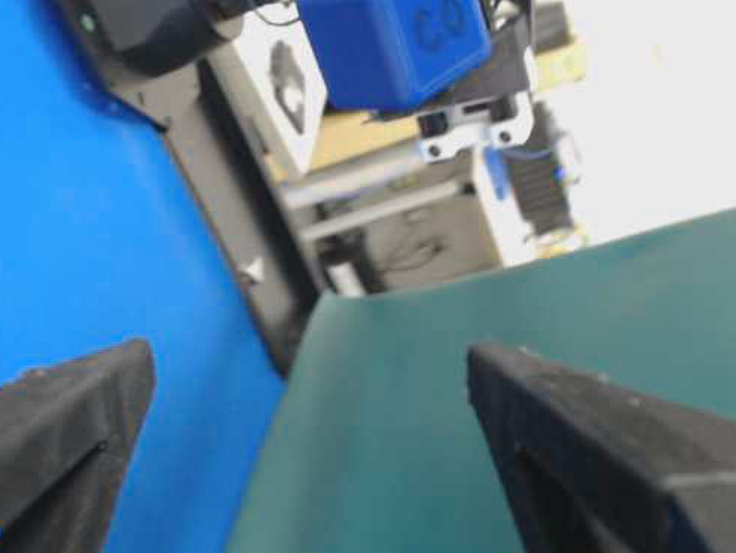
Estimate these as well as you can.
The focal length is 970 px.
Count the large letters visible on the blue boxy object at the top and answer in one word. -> Two
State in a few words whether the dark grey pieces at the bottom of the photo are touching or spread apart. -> Spread apart
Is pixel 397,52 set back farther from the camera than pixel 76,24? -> No.
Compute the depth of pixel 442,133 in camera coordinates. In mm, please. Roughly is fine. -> 407 mm.
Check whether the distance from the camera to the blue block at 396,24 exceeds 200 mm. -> Yes.
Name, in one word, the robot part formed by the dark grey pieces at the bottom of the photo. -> Gripper
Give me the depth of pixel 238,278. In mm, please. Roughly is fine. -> 811 mm.
